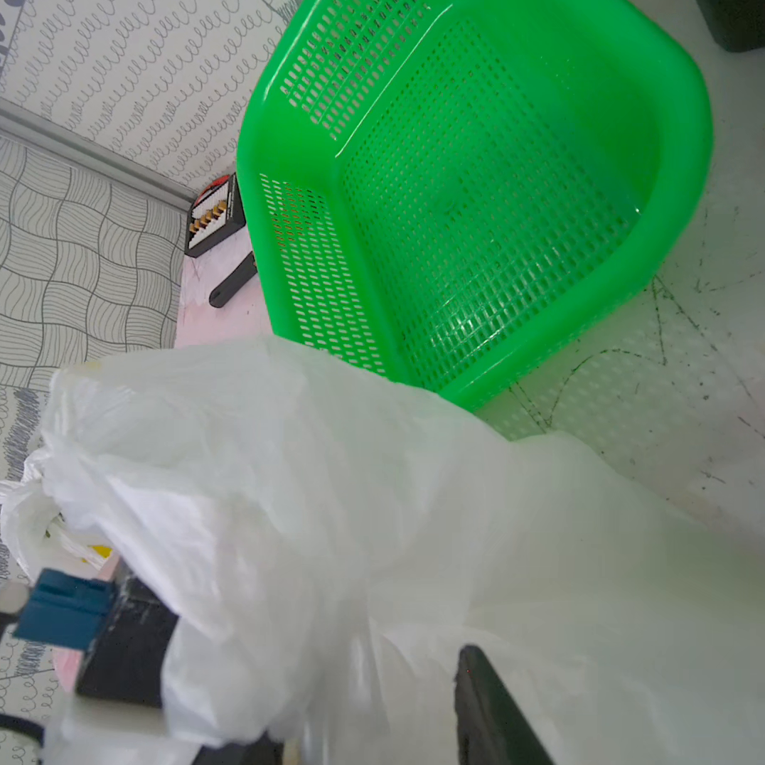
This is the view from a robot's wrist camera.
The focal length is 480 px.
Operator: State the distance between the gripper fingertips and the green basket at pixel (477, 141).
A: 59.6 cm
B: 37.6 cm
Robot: B: 37.6 cm
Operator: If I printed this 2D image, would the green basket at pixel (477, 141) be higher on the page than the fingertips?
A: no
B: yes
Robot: B: yes
